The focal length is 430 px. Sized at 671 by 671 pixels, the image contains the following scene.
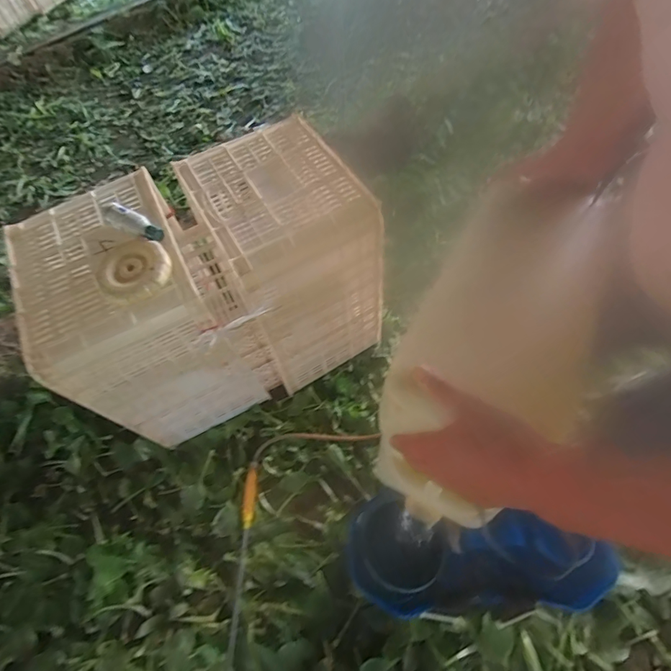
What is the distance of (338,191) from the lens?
0.901 m

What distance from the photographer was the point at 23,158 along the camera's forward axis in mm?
1977

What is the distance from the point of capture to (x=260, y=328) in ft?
3.175

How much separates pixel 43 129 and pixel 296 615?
8.089 ft

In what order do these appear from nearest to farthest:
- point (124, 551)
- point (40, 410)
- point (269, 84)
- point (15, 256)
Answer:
point (15, 256), point (124, 551), point (40, 410), point (269, 84)

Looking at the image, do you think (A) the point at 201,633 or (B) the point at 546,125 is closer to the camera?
(A) the point at 201,633

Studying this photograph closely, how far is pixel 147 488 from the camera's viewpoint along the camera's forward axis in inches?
45.44

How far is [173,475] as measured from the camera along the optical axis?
3.883 feet

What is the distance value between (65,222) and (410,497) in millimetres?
863

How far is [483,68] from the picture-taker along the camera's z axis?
1.977m

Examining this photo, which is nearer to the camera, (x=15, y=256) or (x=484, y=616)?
(x=15, y=256)

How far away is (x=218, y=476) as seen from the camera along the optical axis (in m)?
1.185

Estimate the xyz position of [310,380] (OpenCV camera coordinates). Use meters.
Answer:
(-0.075, 0.135, 1.291)

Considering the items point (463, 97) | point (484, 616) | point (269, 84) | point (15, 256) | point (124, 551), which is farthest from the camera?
point (269, 84)

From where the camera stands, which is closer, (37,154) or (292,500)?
(292,500)

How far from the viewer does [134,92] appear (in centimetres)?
238.1

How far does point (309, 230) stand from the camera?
33.28 inches

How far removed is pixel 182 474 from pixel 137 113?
78.65 inches

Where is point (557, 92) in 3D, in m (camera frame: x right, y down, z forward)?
(1.007, -1.102, 1.948)

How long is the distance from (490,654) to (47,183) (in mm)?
2309

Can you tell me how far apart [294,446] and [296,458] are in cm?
3.8

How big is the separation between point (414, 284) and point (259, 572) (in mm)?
978

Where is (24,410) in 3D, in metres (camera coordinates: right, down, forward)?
(-0.951, 0.228, 1.302)
